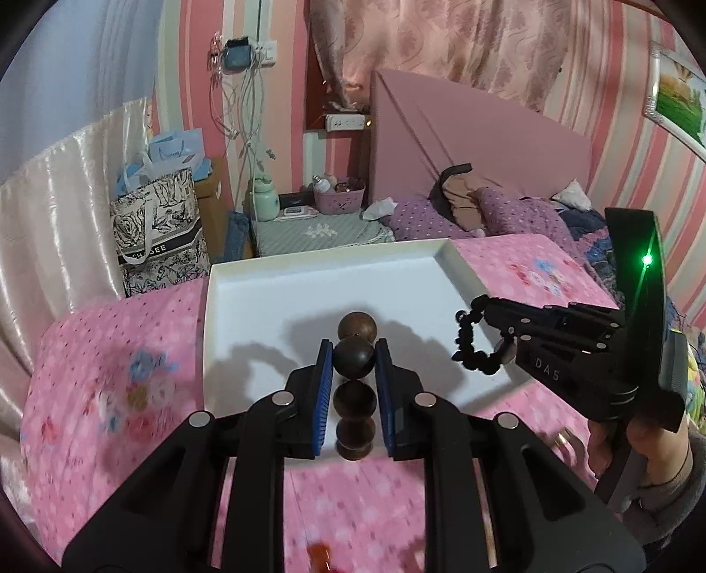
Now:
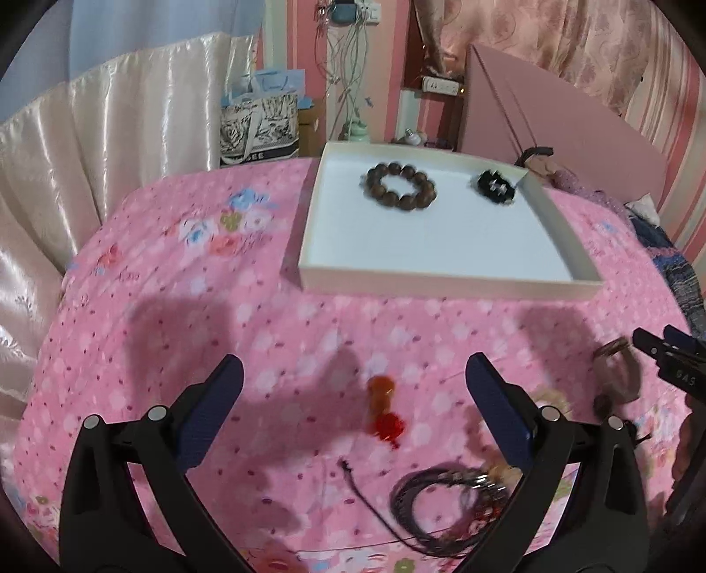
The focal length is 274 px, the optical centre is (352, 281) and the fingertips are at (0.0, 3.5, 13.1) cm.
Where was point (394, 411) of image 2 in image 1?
[335, 566]
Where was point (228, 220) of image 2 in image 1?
[135, 396]
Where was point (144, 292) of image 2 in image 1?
[95, 481]
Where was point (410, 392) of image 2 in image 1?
[346, 549]
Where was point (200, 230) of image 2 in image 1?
[114, 417]
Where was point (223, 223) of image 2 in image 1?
[132, 403]
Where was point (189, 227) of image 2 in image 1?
[104, 403]
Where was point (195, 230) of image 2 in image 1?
[110, 416]
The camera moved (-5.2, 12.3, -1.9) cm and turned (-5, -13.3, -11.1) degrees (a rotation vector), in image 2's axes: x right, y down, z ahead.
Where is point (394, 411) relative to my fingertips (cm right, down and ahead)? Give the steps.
Same point in image 1: (335, 566)
Lens distortion: too large to triangulate
Depth by eye ≈ 16.7 cm
Right of the camera ≈ 2.8 cm
Down from the camera ≈ 8.8 cm
Offset = (right, down, depth) - fingertips = (2.8, 8.8, 16.7) - (0.0, 3.5, 13.1) = (2.8, 5.3, 3.6) cm
If I closed now, would that point be between the fingertips? no
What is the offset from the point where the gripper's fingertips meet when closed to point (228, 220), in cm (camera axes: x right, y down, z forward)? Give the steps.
Same point in image 1: (135, 396)
Lens distortion: too large to triangulate
Depth by eye ≈ 26.4 cm
Right of the camera ≈ -13.2 cm
Down from the camera ≈ -6.5 cm
Offset = (right, down, depth) - fingertips = (-13.2, -6.5, 26.4) - (0.0, 3.5, 13.1) = (-13.2, -10.0, 13.3) cm
If I closed now, would that point be between the fingertips? no
